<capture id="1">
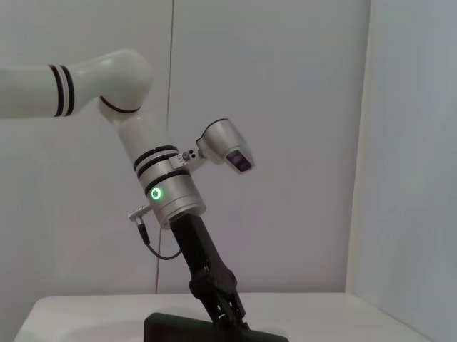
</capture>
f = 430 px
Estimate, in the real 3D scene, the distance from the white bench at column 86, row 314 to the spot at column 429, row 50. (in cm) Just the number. 63.9
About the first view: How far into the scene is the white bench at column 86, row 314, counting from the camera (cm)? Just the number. 61.5
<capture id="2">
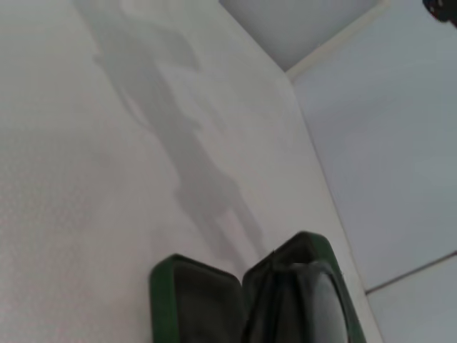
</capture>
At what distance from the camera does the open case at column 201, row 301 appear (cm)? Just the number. 23.6
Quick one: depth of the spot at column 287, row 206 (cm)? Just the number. 41.8
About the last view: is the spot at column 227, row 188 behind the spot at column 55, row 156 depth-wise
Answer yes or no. yes
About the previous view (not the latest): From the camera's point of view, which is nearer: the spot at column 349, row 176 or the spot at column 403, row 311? spot at column 403, row 311
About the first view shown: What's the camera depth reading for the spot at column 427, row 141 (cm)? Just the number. 65.8
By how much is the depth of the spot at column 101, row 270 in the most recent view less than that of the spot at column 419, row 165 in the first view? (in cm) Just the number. 46.8
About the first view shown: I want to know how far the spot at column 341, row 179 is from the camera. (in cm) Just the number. 81.5
